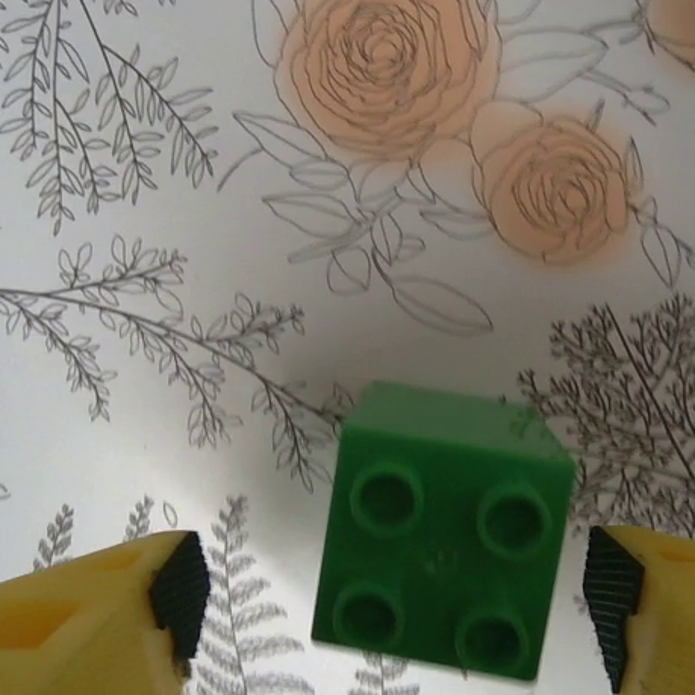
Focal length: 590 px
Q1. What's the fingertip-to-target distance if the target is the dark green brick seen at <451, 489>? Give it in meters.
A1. Looks like 0.024 meters.

